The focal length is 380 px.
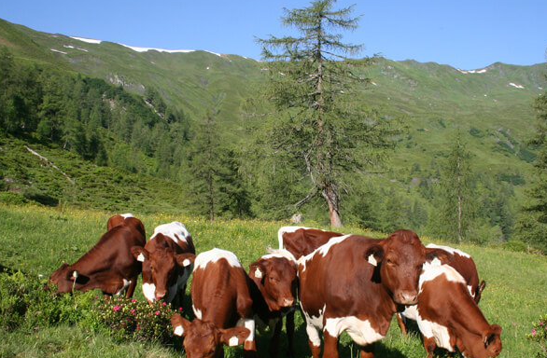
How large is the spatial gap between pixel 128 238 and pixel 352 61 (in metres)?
19.0

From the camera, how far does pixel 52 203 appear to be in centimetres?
6019

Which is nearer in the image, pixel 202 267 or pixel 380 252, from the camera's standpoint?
pixel 380 252

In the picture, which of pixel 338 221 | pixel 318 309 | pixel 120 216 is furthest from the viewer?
pixel 338 221

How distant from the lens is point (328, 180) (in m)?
23.0

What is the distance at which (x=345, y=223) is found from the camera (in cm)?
3646

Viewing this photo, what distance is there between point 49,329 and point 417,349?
6.78 meters

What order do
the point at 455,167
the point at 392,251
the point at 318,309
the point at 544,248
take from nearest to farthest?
the point at 392,251, the point at 318,309, the point at 544,248, the point at 455,167

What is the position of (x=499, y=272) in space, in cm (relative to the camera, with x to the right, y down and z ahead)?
(1076, 445, 1759)

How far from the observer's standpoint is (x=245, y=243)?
14147 millimetres

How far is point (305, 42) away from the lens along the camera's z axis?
24.0m

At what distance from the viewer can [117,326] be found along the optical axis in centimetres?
634

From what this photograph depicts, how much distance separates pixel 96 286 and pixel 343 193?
61.2 feet

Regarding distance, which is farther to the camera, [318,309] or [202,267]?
[202,267]

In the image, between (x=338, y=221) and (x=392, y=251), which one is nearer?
(x=392, y=251)

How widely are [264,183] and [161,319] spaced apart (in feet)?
57.3

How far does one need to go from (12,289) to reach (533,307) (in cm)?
1484

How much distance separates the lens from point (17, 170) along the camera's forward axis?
70611mm

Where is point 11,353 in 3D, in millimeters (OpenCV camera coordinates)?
(-3222, 2162, 4759)

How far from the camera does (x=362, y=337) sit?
532 cm

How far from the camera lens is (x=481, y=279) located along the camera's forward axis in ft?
52.4

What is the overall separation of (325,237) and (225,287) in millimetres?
3405

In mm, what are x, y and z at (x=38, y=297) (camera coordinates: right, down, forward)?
(-4237, 2159, 7011)
